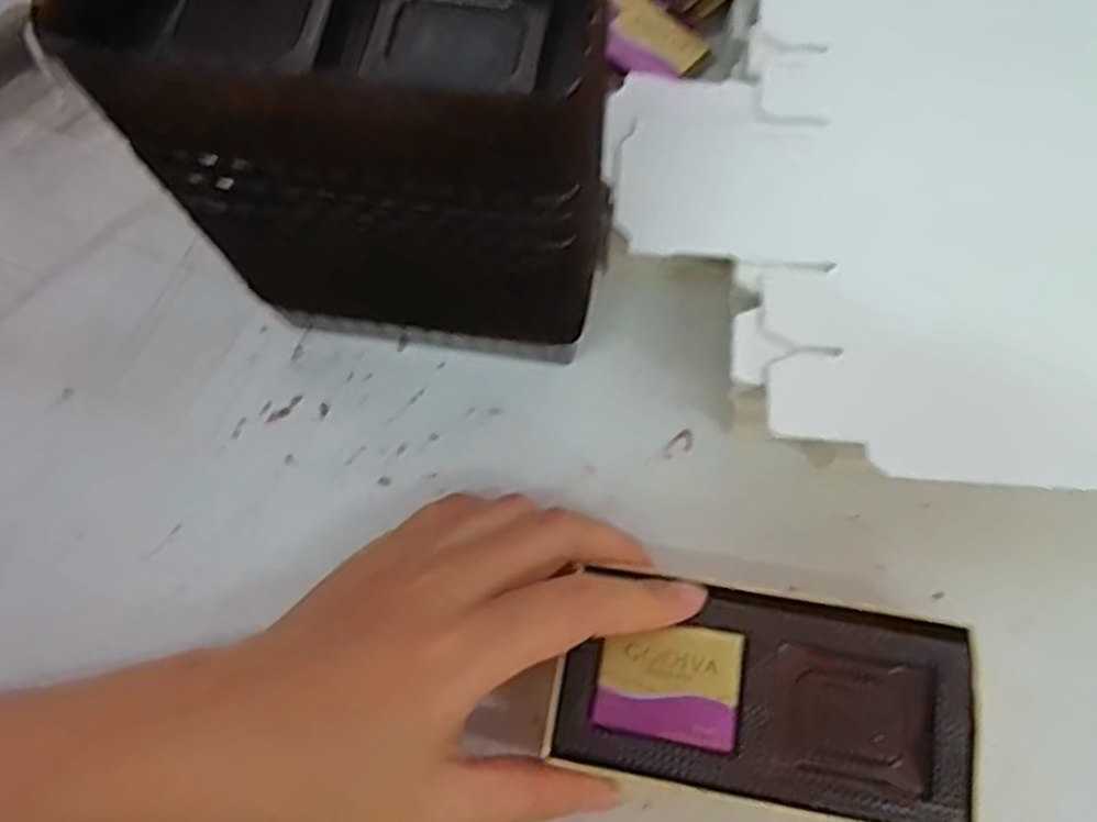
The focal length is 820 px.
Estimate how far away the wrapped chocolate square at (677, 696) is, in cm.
23.1
